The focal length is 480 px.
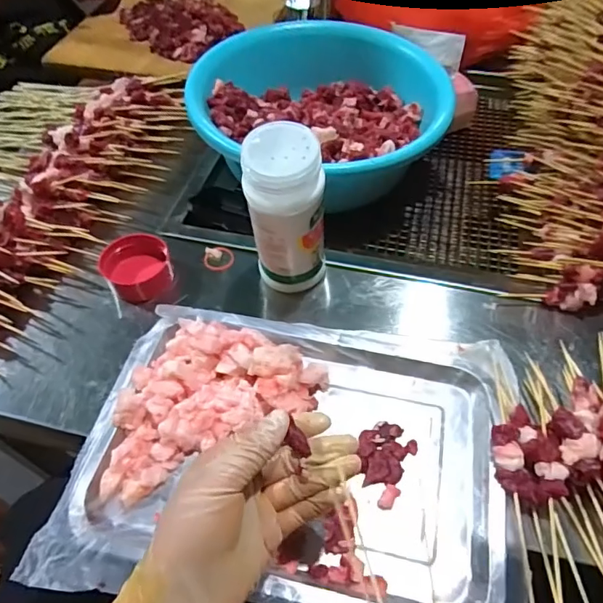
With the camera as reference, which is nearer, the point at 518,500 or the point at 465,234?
the point at 518,500

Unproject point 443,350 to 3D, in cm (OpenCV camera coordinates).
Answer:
(12.4, 4.3, 42.0)

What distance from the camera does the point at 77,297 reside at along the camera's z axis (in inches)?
19.17

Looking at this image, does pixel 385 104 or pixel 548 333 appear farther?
pixel 385 104

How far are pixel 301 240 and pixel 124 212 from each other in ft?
0.803

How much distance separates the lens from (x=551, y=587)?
324 millimetres

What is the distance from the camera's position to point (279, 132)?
36.8cm

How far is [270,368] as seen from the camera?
386 mm

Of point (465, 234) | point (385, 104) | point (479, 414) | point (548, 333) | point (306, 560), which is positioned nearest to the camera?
point (306, 560)

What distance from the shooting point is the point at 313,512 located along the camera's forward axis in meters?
0.292

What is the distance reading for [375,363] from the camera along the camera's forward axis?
16.58 inches

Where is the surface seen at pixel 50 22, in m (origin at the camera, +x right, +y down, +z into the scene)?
(-0.397, -0.440, 0.772)

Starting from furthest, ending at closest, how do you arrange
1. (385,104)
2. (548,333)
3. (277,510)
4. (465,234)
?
(465,234) > (385,104) > (548,333) > (277,510)

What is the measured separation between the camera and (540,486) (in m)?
0.338

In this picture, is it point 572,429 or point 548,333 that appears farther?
point 548,333

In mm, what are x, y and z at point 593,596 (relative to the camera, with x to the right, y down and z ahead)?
(197, 199, 323)

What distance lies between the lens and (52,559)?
1.073 feet

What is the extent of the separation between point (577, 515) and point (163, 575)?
0.285 metres

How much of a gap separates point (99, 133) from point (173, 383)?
34.4 centimetres

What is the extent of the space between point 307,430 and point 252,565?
0.080 m

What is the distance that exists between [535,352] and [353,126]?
0.327 m

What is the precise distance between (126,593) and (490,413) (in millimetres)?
283

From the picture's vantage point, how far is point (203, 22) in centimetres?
69.2
